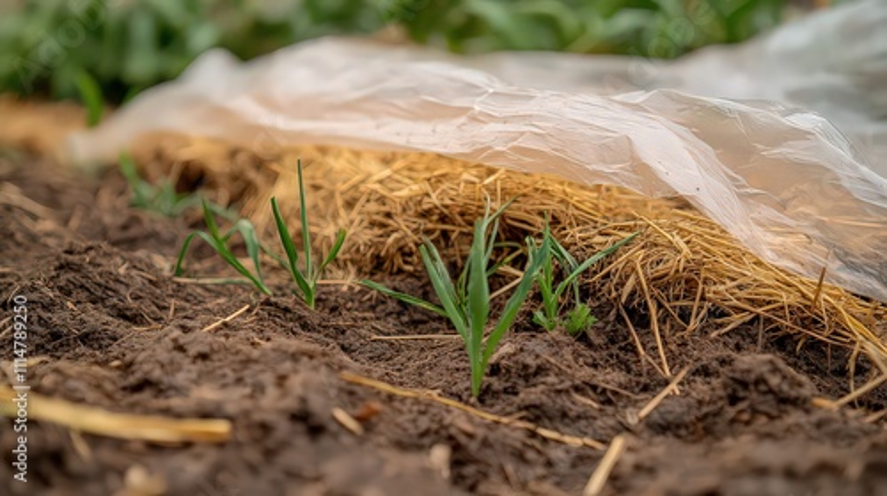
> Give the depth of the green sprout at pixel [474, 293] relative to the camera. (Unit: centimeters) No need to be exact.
74 centimeters
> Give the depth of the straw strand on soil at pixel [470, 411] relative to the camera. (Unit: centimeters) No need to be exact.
73 centimeters
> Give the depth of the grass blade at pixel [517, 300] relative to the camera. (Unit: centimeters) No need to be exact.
75 centimeters
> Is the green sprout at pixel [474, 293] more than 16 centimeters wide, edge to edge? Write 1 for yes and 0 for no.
0
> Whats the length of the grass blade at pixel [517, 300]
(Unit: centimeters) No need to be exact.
8 centimeters
